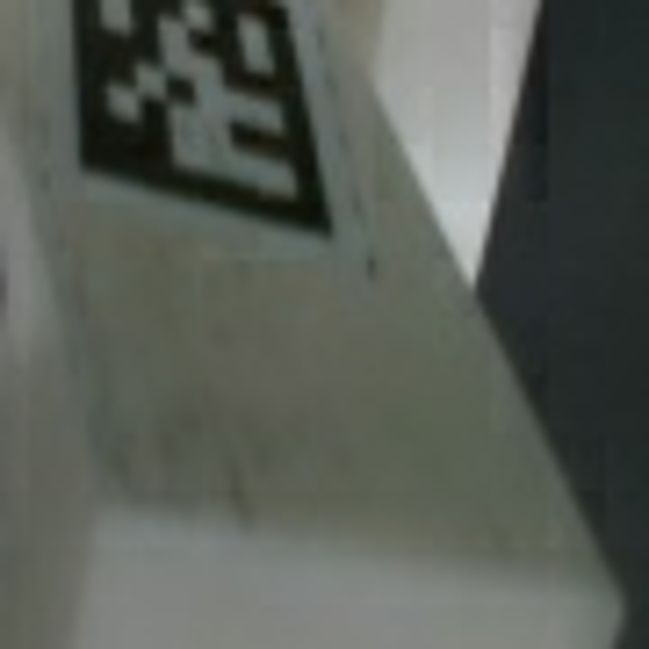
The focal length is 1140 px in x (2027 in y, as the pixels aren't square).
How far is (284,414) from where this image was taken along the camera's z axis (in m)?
0.07

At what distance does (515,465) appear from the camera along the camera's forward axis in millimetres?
81

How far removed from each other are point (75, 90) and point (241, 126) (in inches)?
0.53

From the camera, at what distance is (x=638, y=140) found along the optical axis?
195 millimetres

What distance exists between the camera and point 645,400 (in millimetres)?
216

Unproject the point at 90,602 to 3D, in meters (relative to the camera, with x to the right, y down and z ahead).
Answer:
(-0.014, 0.009, 0.068)

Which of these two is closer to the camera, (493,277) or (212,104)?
(212,104)

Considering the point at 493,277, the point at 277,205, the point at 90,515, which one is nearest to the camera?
the point at 90,515

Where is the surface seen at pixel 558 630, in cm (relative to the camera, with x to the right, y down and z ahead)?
(1.5, 1.1, 7.8)

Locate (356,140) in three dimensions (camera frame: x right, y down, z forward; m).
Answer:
(0.003, -0.009, 0.095)

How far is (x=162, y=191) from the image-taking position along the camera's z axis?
8.3cm

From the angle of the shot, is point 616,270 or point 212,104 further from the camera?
point 616,270

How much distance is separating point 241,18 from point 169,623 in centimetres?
3.9

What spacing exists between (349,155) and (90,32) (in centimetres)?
2.2

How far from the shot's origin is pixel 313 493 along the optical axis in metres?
0.07

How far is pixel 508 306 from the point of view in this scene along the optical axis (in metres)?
0.20

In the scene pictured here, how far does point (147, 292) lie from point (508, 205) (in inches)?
4.91

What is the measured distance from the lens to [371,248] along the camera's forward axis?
88mm

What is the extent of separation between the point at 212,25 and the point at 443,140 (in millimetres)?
58

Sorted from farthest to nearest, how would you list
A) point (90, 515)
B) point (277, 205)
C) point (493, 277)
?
point (493, 277)
point (277, 205)
point (90, 515)

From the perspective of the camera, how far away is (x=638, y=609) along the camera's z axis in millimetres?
234
